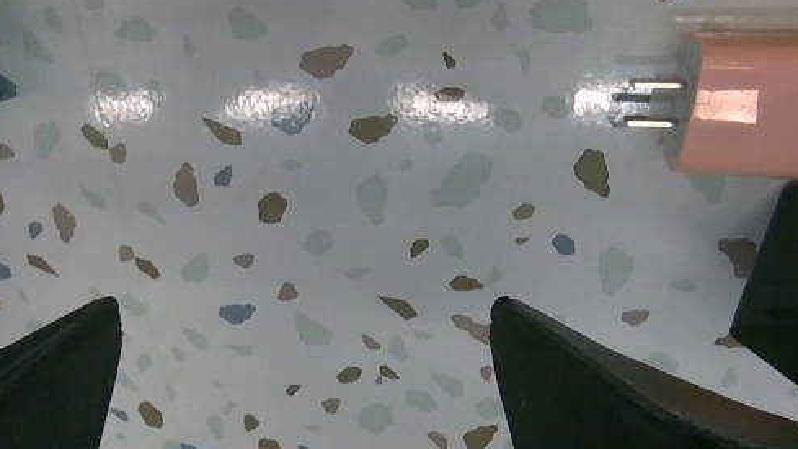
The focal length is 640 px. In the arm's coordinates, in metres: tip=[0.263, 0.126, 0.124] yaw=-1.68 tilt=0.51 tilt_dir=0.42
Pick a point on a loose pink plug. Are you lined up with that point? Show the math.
Loose pink plug: pixel (754, 105)
Going straight down, the gripper lands at: (389, 159)
Gap right in the picture ≈ 0.110 m
Gap up in the picture ≈ 0.035 m
Picture right, in the arm's axes = (cos(yaw), sin(yaw)) = (cos(-1.68), sin(-1.68)) = (-0.109, -0.994)
Picture up, in the arm's axes = (-sin(yaw), cos(yaw)) = (0.994, -0.109)
Move = gap right × picture right + gap up × picture up = 0.110 × (-0.109, -0.994) + 0.035 × (0.994, -0.109) = (0.023, -0.113) m
Goal = tip + move = (0.263, 0.126) + (0.023, -0.113) = (0.286, 0.013) m
Length of the move = √(0.023² + (-0.113)²) = 0.115 m
Lined up (within 0.02 m)? 0.115 ≥ 0.02, so no
